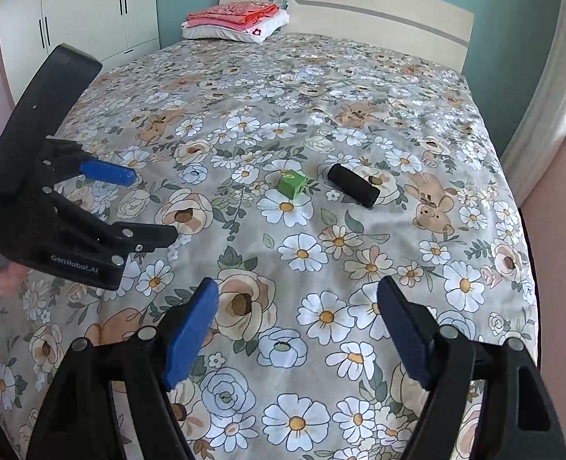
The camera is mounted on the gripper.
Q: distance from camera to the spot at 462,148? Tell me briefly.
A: Maybe 51.3 centimeters.
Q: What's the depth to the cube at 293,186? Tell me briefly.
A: Estimated at 37.2 centimeters.
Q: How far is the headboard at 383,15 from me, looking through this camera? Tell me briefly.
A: Looks like 103.9 centimeters.
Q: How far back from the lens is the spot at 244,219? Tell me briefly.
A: Approximately 35.7 centimeters.
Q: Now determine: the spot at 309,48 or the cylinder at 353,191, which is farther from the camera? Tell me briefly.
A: the spot at 309,48
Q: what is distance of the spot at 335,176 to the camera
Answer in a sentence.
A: The spot at 335,176 sits about 39.1 centimeters away.
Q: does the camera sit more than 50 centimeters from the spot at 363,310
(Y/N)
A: N
